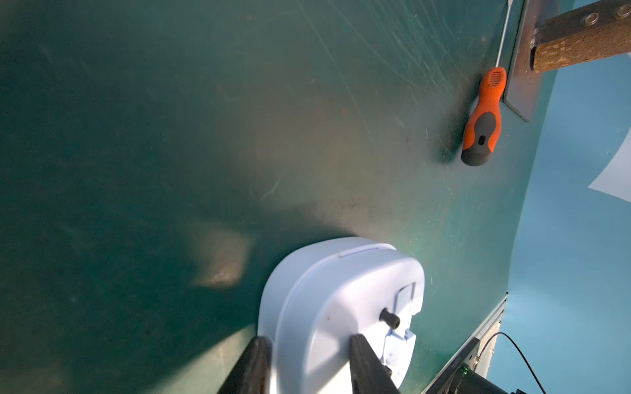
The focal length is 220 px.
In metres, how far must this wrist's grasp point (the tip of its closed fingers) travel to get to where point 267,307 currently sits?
0.023

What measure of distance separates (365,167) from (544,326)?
2.045ft

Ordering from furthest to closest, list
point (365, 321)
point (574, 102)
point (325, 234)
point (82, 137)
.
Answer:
point (574, 102) → point (325, 234) → point (365, 321) → point (82, 137)

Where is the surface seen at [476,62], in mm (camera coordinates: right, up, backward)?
(143, 122, -191)

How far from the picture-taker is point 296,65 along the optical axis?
3.69 inches

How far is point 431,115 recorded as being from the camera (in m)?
0.165

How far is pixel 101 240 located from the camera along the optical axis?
0.068m

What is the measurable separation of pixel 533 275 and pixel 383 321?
563 millimetres

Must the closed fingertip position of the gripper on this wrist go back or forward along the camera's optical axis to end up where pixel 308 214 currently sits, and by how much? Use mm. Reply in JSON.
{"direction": "forward", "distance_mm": 18}

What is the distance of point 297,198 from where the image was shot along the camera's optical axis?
10.8 centimetres

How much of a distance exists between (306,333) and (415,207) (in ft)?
0.456

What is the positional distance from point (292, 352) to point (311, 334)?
0.010 metres

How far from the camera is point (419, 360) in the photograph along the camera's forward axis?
254 millimetres

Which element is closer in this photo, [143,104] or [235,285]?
[143,104]

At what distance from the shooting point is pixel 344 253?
10.5 cm

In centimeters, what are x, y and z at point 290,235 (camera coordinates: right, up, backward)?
(-1.1, -1.1, -11.0)

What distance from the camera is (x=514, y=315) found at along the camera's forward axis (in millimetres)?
501

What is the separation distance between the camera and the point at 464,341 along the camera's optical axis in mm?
364

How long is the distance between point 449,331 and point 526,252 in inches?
12.30

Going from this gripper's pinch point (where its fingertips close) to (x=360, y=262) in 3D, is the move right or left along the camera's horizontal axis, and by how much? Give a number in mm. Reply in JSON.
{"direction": "right", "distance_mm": 21}

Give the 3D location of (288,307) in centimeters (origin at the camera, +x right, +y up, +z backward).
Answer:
(-0.9, -3.5, -8.7)

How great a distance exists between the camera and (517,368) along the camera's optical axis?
1.708ft

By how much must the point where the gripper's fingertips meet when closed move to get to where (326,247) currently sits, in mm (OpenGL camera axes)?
(7, 34, -14)

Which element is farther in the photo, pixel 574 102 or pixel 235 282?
pixel 574 102

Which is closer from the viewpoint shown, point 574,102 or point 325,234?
point 325,234

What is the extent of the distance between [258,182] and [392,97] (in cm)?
9.9

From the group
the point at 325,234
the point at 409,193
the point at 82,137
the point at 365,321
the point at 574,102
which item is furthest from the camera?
the point at 574,102
